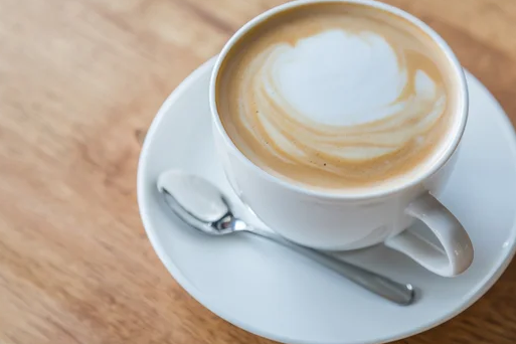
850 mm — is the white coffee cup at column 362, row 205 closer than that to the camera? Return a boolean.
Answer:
true
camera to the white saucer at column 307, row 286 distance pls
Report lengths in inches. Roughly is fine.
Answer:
roughly 15 in
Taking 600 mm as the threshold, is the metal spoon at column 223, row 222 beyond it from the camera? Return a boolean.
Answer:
false
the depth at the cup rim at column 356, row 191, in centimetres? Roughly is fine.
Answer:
roughly 35 cm
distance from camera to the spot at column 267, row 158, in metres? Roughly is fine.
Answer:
roughly 0.36 m
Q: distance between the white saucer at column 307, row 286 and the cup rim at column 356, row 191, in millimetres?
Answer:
roughly 52 mm
